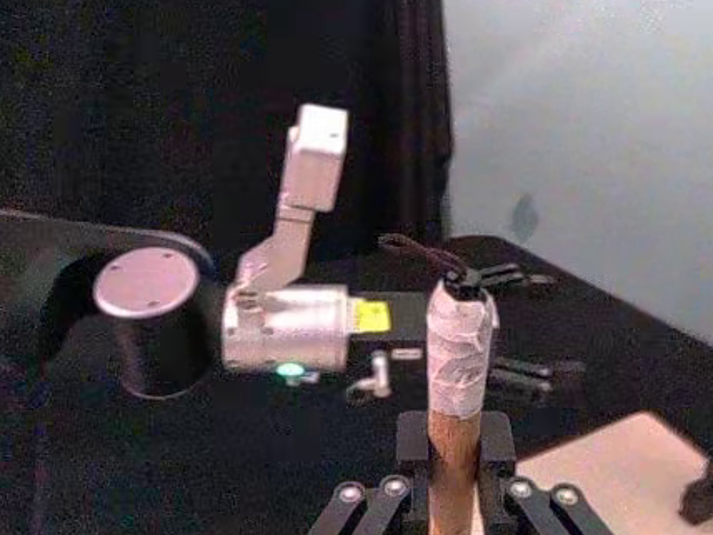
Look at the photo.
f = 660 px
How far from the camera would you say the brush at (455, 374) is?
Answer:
About 135 millimetres.
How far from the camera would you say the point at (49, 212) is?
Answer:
About 953 millimetres.
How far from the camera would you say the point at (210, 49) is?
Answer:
About 946 millimetres.
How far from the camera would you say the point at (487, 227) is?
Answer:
About 1006 millimetres.
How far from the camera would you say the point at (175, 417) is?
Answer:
About 593 millimetres.
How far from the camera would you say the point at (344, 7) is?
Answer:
About 984 millimetres.
